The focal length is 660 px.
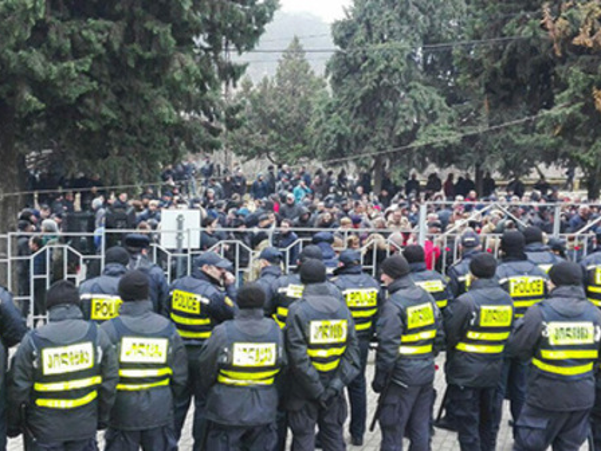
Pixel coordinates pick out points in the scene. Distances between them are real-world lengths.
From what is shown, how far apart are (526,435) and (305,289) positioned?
225 cm

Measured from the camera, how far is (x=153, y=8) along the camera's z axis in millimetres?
12932

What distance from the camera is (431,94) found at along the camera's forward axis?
27.3m

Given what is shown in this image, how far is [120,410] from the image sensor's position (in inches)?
200

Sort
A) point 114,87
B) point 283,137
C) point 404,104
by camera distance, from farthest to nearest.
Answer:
point 283,137, point 404,104, point 114,87

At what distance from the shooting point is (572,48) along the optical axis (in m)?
19.3

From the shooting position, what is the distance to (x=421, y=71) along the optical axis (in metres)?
28.8

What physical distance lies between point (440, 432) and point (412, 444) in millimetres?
1357

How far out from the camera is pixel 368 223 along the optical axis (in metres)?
13.4

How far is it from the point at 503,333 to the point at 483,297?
0.41 meters

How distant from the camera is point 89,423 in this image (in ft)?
15.8

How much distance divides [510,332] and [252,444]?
2637mm

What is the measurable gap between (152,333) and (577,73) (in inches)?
610

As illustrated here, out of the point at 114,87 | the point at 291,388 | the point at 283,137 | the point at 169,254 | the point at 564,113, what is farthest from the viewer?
the point at 283,137

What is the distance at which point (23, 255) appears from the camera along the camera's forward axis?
35.5ft

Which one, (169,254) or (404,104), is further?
(404,104)

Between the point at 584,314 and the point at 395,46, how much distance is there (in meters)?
23.0

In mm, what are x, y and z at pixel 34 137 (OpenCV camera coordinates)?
(-6027, -1988, 14822)

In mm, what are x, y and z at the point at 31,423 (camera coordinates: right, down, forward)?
(-1941, 1428, 4726)

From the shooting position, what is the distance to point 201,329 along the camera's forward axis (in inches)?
241

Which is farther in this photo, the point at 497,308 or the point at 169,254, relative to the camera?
the point at 169,254

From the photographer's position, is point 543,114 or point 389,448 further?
point 543,114

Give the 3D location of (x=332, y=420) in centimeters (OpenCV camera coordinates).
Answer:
(28, 172, 580)
